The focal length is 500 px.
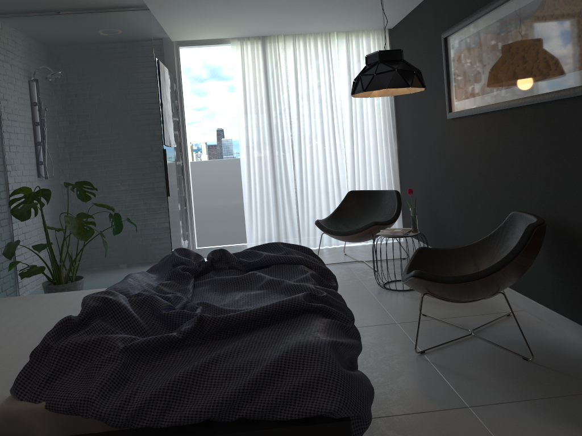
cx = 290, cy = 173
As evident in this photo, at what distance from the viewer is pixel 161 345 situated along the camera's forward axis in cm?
175

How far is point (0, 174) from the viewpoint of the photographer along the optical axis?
4.40 m

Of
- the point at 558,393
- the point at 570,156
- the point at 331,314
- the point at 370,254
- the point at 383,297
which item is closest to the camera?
the point at 331,314

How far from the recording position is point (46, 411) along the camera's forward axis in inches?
61.2

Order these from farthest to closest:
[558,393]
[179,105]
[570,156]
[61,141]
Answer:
[179,105], [61,141], [570,156], [558,393]

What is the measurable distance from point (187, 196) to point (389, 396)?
3937mm

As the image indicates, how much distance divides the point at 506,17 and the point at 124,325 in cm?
289

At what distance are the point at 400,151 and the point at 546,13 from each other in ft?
10.1

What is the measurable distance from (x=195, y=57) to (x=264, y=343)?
4.62 metres

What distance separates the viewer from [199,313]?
78.1 inches

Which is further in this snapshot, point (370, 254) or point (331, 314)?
point (370, 254)

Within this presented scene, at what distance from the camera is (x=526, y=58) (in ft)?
9.99

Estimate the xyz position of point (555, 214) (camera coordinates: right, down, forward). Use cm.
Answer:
(152, 24, 289)

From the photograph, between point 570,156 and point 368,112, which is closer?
point 570,156

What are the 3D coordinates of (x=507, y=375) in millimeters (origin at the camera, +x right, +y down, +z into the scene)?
(1048, 981, 2432)

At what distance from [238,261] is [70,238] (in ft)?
8.34

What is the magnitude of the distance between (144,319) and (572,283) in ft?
7.49

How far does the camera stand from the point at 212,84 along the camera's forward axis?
5.84 metres

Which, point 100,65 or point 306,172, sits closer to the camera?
point 100,65

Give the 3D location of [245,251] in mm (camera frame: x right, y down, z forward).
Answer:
(-252, 438, 2795)

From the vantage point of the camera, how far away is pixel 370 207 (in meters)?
5.28

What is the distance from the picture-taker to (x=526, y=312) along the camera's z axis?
10.7 ft

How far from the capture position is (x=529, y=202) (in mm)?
3152
